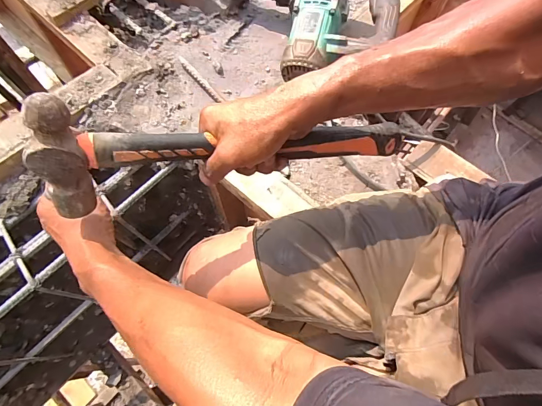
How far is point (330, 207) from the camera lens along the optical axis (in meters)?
0.450

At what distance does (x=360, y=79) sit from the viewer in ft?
0.926

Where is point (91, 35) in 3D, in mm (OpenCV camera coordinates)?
(-349, -326, 658)

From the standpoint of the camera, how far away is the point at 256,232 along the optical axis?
0.438 metres

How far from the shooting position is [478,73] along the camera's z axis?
0.905ft

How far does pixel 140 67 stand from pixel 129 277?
0.474 meters

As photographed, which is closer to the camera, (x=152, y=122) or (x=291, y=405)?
(x=291, y=405)

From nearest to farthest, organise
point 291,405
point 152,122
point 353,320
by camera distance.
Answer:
point 291,405, point 353,320, point 152,122

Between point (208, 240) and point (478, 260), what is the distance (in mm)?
325

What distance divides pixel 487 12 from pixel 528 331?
237 millimetres

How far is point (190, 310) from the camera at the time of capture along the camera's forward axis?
254 mm

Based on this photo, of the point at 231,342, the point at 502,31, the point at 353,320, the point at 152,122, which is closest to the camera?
the point at 231,342

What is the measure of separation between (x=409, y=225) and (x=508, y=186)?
143 millimetres

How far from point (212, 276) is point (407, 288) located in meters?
0.229

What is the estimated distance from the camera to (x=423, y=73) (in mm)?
279

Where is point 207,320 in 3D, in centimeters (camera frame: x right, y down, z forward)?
(-4.6, 8.6, 24.6)

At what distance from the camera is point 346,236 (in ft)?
1.332

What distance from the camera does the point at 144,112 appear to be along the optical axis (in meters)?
0.608

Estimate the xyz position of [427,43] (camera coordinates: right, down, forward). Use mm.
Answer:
(128, -130, 275)

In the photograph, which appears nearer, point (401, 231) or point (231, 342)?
point (231, 342)

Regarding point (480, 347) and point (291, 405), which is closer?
point (291, 405)

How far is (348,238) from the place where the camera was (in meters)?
0.404

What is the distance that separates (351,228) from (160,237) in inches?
18.63
